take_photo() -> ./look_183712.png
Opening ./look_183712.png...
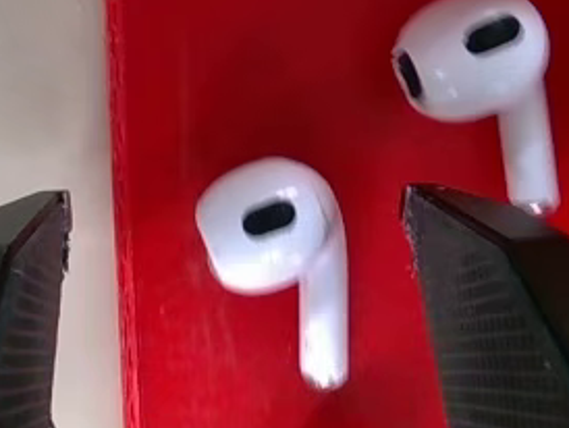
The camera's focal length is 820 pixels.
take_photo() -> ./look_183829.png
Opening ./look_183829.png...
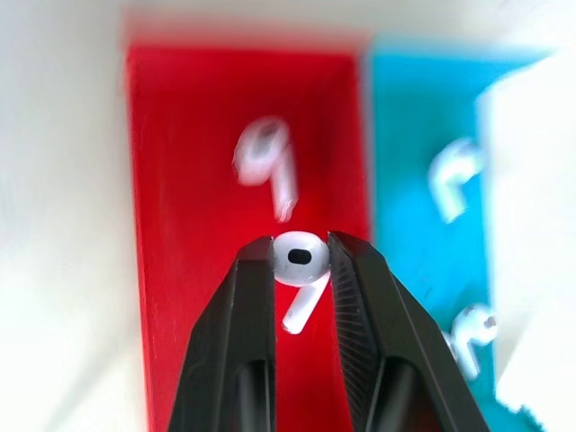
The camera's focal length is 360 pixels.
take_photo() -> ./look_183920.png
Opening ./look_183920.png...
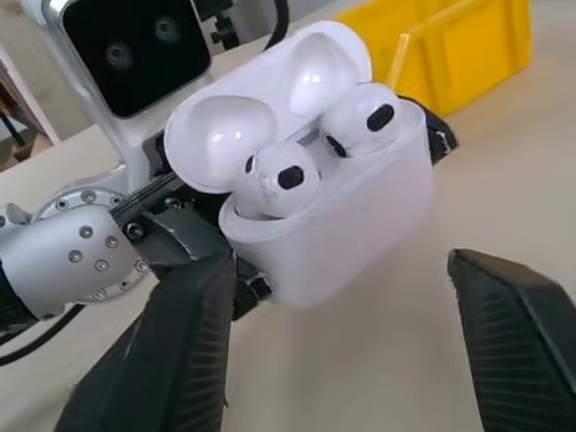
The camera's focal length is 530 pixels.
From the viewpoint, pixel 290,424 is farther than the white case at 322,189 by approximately 11.0 cm.
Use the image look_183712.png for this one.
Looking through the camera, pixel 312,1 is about 11.4 cm away.
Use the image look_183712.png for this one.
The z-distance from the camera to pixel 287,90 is 11.6 cm.
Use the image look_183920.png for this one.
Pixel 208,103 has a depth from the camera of 12.4 cm.
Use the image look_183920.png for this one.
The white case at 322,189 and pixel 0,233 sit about 17.7 cm from each other.
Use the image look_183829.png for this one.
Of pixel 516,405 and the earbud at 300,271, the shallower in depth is the earbud at 300,271.
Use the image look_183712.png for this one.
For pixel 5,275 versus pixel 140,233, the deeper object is pixel 140,233.
